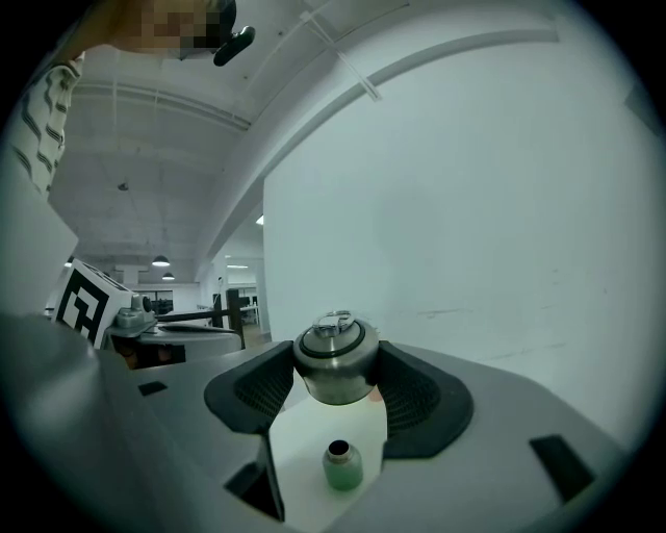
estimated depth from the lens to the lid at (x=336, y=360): 3.0 in
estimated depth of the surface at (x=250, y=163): 52.5 in
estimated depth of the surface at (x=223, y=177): 90.9 in
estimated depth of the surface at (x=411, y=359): 2.4 in
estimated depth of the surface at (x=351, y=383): 2.9 in
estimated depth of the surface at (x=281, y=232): 36.7 in
